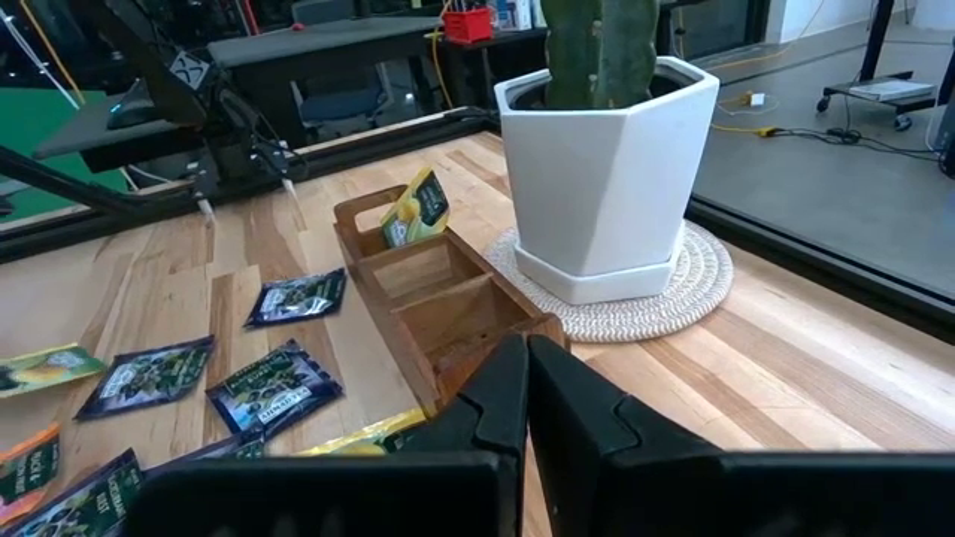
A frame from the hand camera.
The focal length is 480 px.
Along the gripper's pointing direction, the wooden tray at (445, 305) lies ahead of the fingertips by 18.2 centimetres.
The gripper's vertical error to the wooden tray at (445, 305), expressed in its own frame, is 7.1 centimetres down.
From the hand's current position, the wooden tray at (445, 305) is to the left.
